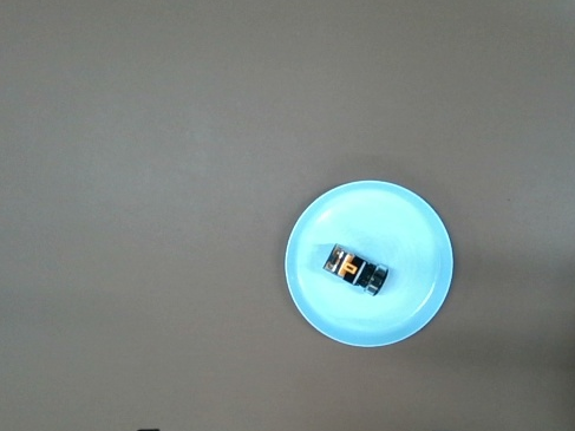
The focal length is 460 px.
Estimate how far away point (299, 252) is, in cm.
52.5
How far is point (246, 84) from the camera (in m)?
0.509
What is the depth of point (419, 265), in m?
0.517
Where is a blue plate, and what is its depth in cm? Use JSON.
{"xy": [374, 219], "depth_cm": 51.5}
